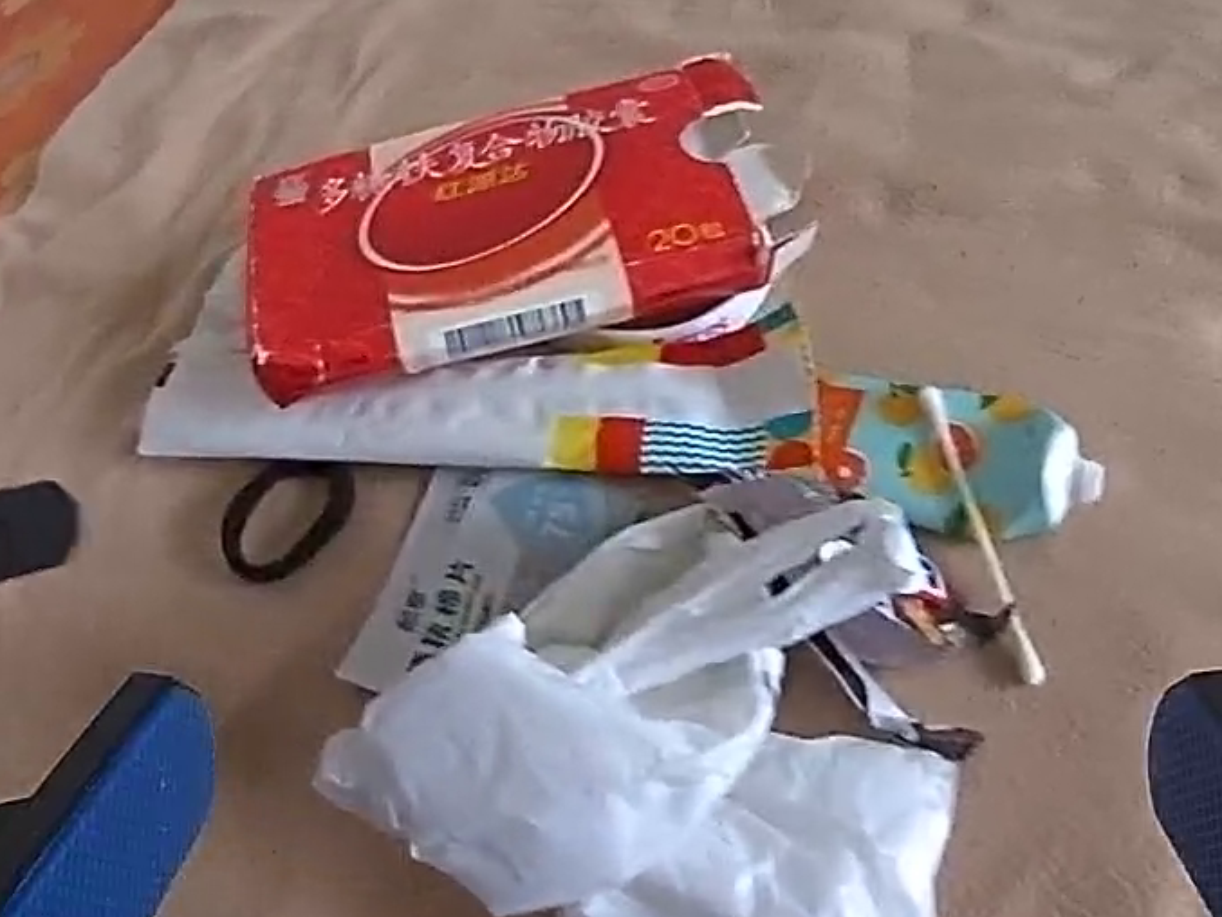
Prompt: closest to cam between the crumpled white plastic bag @ x=706, y=786 and the red box @ x=509, y=262? Answer in a sentence.
Response: The crumpled white plastic bag is in front.

Prompt: What's the range from the camera to the wooden stick @ x=982, y=538 in millimeters? Tell me briefly.
Response: 245 millimeters, roughly.

Prompt: what length is the red box @ x=509, y=262
Report lengths in millimeters. Tell me briefly.
Response: close to 137 millimeters

Prompt: How distant is the crumpled white plastic bag @ x=706, y=786 from the wooden stick @ x=982, y=538 in millimeters? Tell me briefly.
Response: 97 millimeters

